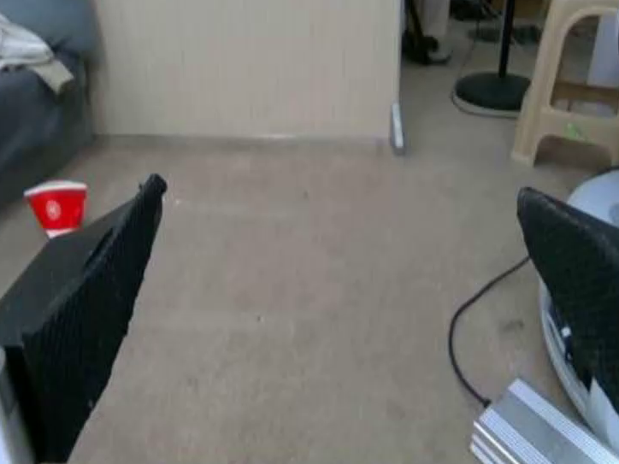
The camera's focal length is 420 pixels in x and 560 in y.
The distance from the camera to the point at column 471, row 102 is 1805 mm.
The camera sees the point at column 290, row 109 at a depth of 1536 mm.
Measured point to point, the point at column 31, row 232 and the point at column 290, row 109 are 867 mm apart.
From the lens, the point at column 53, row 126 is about 1338 mm away.
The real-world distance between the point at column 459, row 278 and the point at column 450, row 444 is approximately 356 mm.
